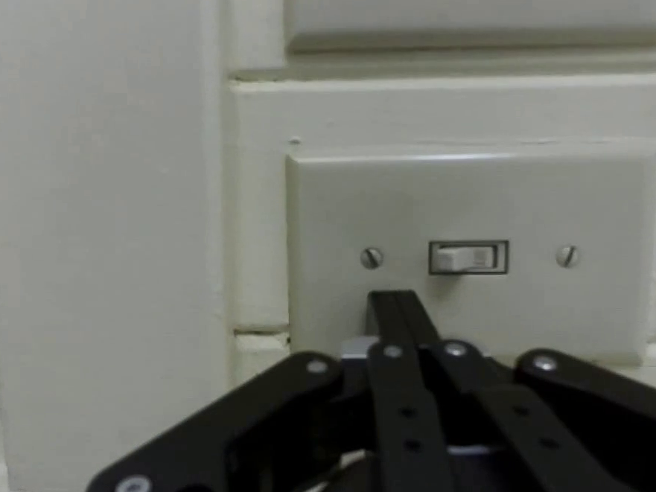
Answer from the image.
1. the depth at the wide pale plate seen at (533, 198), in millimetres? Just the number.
169
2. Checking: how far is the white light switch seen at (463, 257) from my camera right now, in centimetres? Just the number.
17.0
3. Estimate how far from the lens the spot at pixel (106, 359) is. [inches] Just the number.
6.6
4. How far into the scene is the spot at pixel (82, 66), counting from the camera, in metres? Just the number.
0.156
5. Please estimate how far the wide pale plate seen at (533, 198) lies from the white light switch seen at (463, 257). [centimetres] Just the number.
2.7
